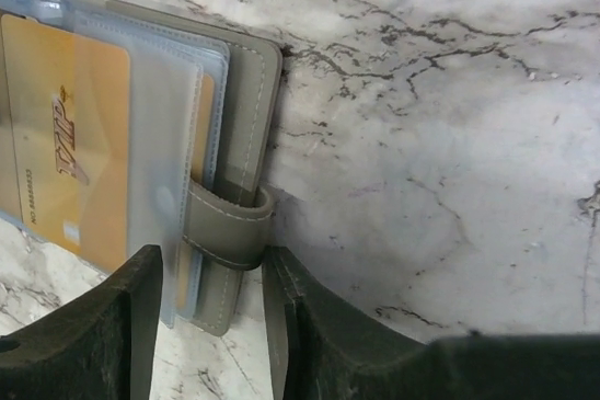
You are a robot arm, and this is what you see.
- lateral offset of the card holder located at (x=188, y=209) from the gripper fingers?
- The arm's lateral step to align the jaws with the card holder located at (x=188, y=209) is 0.007 metres left.
